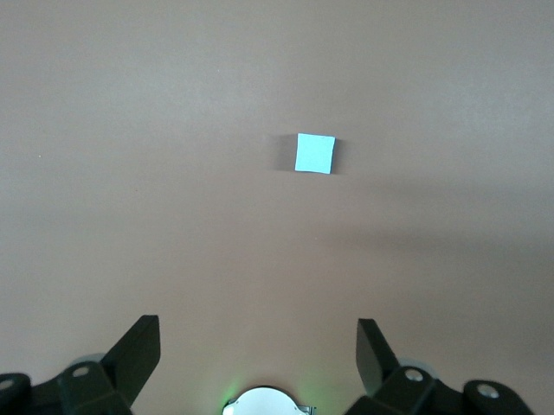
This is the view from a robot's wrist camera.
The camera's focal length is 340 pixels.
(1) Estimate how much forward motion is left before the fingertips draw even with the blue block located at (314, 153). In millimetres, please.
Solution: 386 millimetres
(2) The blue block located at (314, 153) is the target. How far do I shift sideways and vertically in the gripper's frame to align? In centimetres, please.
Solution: right by 6.6 centimetres, then up by 12.2 centimetres
